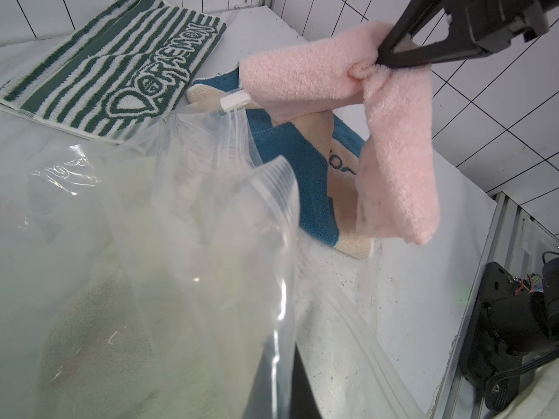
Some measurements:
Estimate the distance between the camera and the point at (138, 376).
194 millimetres
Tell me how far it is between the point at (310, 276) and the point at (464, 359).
217 millimetres
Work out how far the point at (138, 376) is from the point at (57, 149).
246 millimetres
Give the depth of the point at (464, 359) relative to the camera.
300 millimetres
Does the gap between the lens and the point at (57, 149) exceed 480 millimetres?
No
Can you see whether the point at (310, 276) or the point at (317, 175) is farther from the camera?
The point at (317, 175)
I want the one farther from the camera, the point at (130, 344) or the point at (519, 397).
The point at (519, 397)
